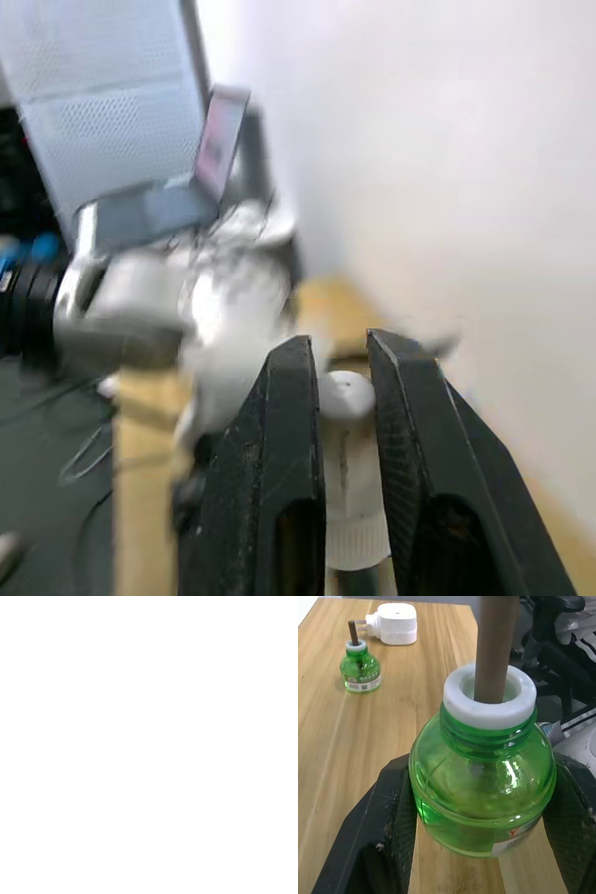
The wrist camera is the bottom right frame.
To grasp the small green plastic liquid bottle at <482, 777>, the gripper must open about 0.04 m.
